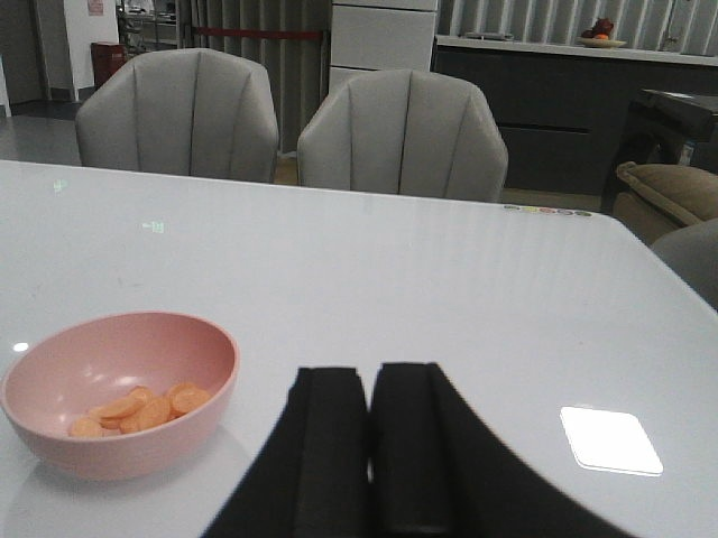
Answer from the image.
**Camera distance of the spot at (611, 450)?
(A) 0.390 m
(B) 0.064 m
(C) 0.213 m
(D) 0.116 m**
(A)

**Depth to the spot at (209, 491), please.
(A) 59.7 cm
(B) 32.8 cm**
(B)

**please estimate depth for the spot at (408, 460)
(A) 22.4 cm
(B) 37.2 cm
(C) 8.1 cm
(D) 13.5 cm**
(C)

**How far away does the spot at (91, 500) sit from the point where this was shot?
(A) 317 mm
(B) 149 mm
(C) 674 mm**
(A)

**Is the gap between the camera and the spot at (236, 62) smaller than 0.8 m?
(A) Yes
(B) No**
(B)

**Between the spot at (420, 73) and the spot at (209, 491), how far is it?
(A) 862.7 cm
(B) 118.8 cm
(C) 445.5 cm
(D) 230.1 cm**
(B)

